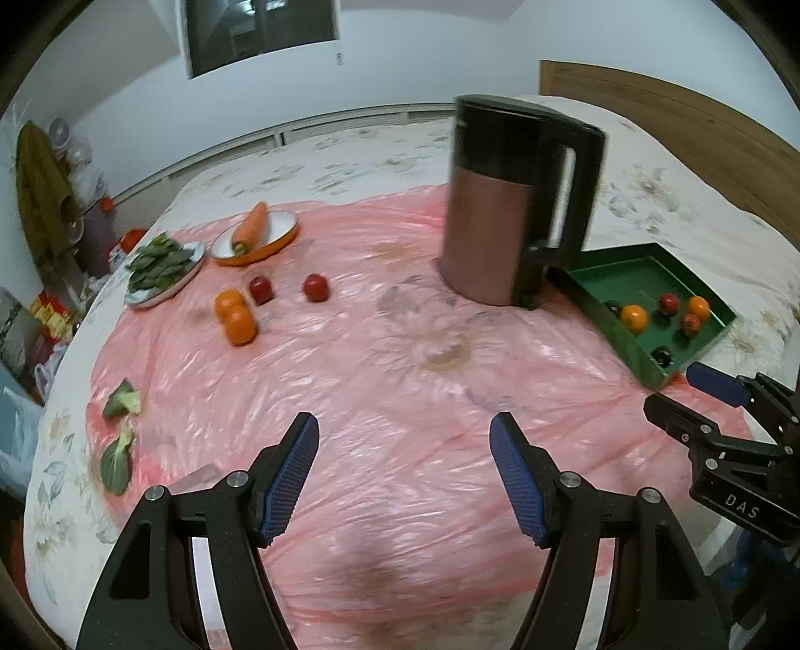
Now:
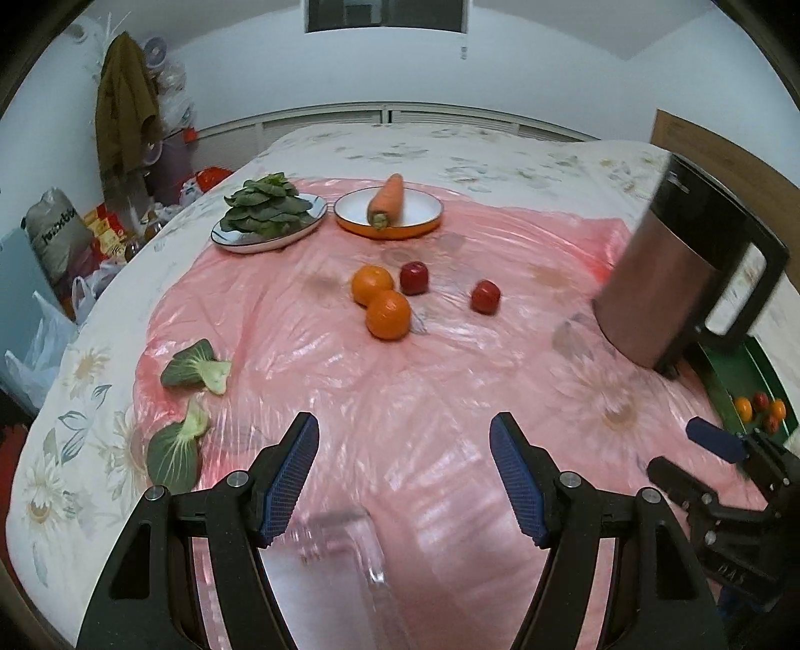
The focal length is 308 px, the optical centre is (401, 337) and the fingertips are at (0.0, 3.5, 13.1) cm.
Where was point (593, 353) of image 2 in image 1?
[421, 306]
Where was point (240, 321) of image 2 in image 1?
[147, 359]
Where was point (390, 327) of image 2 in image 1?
[239, 334]
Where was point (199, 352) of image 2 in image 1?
[123, 388]
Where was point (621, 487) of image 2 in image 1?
[445, 424]
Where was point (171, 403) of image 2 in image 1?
[110, 429]
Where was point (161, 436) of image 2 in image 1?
[107, 453]
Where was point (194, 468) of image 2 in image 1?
[127, 468]
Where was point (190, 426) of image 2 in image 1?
[122, 440]
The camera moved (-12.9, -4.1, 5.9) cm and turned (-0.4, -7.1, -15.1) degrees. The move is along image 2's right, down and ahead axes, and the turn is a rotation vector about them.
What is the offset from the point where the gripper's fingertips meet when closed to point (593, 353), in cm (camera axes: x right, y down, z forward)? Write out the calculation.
In image 1: (421, 306)
Lens distortion: too large to triangulate
Estimated depth ≈ 27.8 cm
Right of the camera ≈ 20.1 cm
Down from the camera ≈ 1.6 cm
From the fingertips = (right, down, depth) - fingertips = (20.1, 1.6, 27.8) - (0.0, 3.5, 13.1) = (20.1, -1.9, 14.7) cm
Would the fingertips close on that exact spot? no
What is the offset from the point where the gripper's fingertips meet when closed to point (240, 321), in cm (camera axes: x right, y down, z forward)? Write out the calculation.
In image 1: (147, 359)
Lens distortion: too large to triangulate
Estimated depth ≈ 27.9 cm
Right of the camera ≈ -16.2 cm
Down from the camera ≈ -1.7 cm
From the fingertips = (right, down, depth) - fingertips = (-16.2, -1.7, 27.9) - (0.0, 3.5, 13.1) = (-16.2, -5.2, 14.8) cm
Would the fingertips close on that exact spot? no
